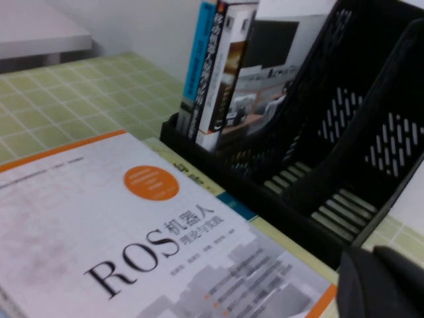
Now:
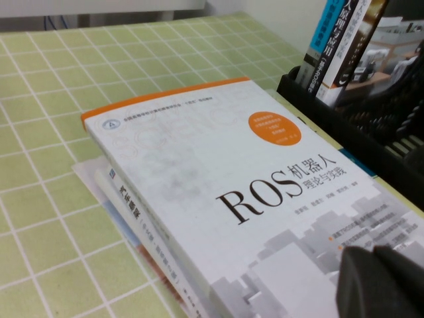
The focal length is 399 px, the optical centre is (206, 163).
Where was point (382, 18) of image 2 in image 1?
[241, 69]
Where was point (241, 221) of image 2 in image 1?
[112, 295]
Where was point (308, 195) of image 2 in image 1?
[184, 252]
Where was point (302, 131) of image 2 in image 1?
[180, 182]
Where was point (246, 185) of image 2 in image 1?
[118, 252]
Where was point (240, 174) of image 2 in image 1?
[112, 240]
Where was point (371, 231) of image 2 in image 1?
[247, 280]
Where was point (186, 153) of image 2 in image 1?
[52, 225]
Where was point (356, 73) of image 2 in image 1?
[228, 118]
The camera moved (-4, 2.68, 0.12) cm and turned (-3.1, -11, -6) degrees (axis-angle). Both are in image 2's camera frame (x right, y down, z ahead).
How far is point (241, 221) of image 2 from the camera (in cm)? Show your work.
In image 1: (112, 295)
Lens distortion: small
Corrected for the turn = (112, 295) rotated by (3.1, 11, 6) degrees = (180, 262)
Parallax in x = 180 - 241 = -61 px
Pixels from centre = 180 - 206 = -26 px
Depth = (focal length * move right - pixels from centre * move ahead) / parallax = (399 * (-4) - (-26) * 0.12) / (-61) = (-1596 - (-3.12)) / (-61) = -1592.88 / (-61) = 26.1 cm
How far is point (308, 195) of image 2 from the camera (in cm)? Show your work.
In image 1: (184, 252)
Lens distortion: small
Corrected for the turn = (184, 252) rotated by (3.1, 11, 6) degrees = (253, 231)
Parallax in x = 253 - 308 = -55 px
Pixels from centre = 253 - 206 = 47 px
Depth = (focal length * move right - pixels from centre * move ahead) / parallax = (399 * (-4) - 47 * 0.12) / (-55) = (-1596 - 5.64) / (-55) = -1601.64 / (-55) = 29.1 cm
